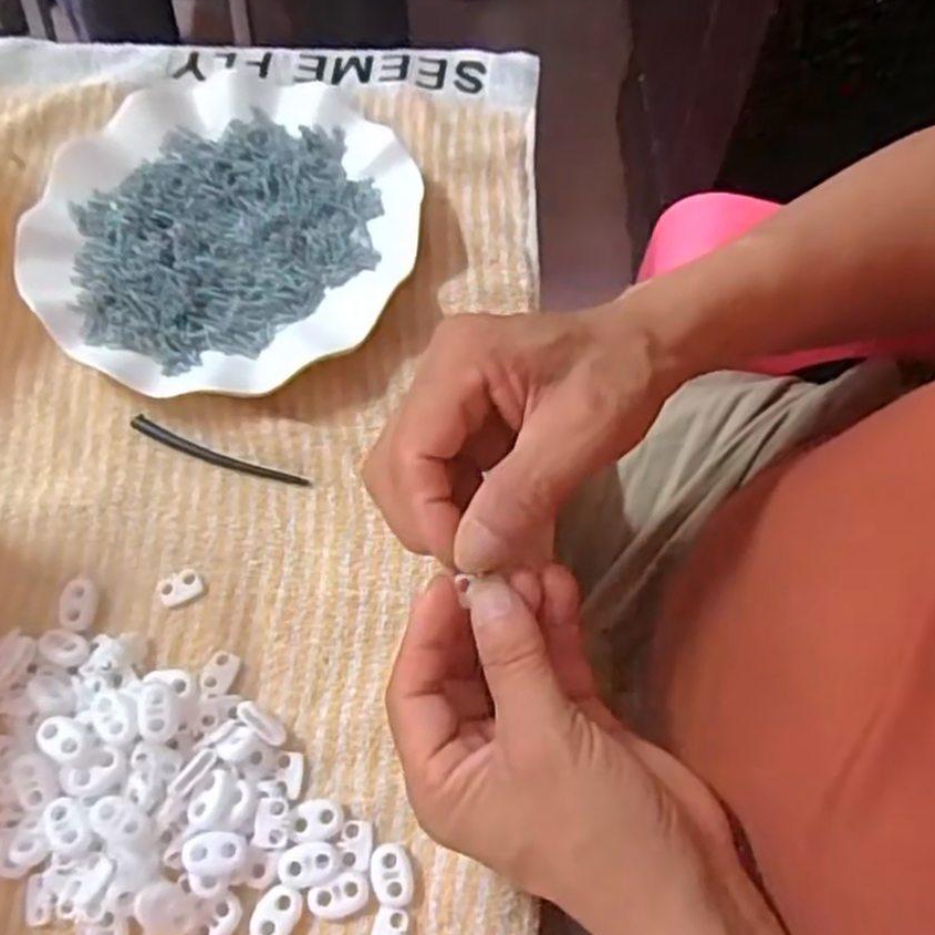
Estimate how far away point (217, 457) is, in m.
0.374
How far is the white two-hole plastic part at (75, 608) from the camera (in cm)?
35.3
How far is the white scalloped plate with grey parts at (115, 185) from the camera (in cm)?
40.0
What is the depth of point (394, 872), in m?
0.308
